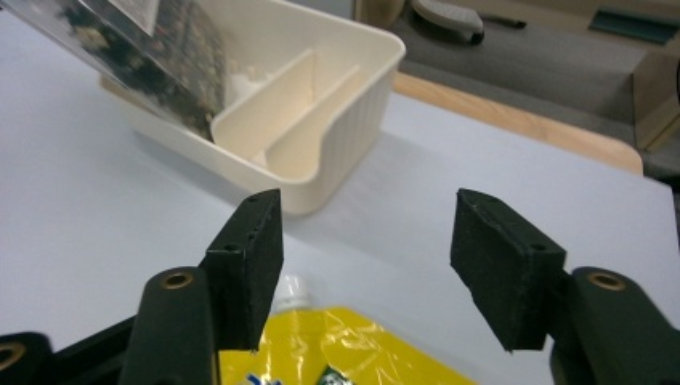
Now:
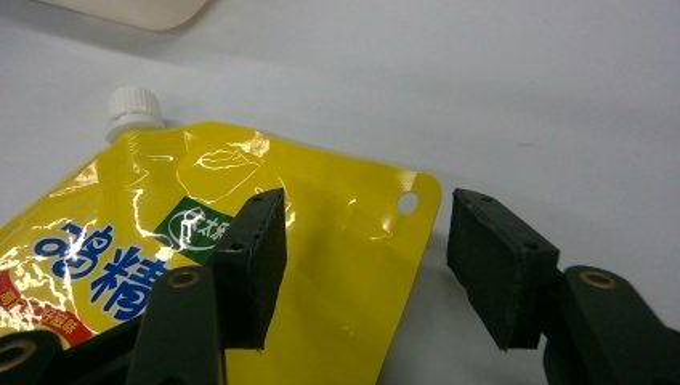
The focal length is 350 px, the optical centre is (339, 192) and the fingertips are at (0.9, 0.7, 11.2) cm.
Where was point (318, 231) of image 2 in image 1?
out of view
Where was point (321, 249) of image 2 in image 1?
out of view
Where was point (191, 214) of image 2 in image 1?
[332, 380]
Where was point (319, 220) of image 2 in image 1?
out of view
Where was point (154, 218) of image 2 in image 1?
[309, 380]
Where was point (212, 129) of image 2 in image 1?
[344, 314]
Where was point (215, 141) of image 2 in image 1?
[348, 325]
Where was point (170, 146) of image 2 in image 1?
[318, 324]
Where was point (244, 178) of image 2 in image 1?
[368, 359]
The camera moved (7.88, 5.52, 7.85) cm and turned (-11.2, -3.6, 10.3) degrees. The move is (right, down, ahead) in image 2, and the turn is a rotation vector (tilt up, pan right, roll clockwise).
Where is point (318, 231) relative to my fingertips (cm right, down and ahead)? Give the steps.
In image 1: out of view, so can't triangulate
Estimated depth ≈ 11.8 cm
Right of the camera = (x - centre x) · depth / focal length = (318 - 339) · 11.8 / 350 = -0.7 cm
Down from the camera = (y - centre y) · depth / focal length = (231 - 192) · 11.8 / 350 = 1.3 cm
From the fingertips = (right, down, depth) - fingertips = (-0.7, 1.3, 11.8) - (0.9, 0.7, 11.2) = (-1.6, 0.6, 0.6) cm
If I closed now, would that point be between the fingertips? yes
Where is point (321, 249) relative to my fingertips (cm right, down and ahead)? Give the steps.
In image 1: out of view, so can't triangulate
Estimated depth ≈ 11.4 cm
Right of the camera = (x - centre x) · depth / focal length = (321 - 339) · 11.4 / 350 = -0.6 cm
Down from the camera = (y - centre y) · depth / focal length = (249 - 192) · 11.4 / 350 = 1.9 cm
From the fingertips = (right, down, depth) - fingertips = (-0.6, 1.9, 11.4) - (0.9, 0.7, 11.2) = (-1.5, 1.2, 0.2) cm
If I closed now, would that point be between the fingertips? maybe
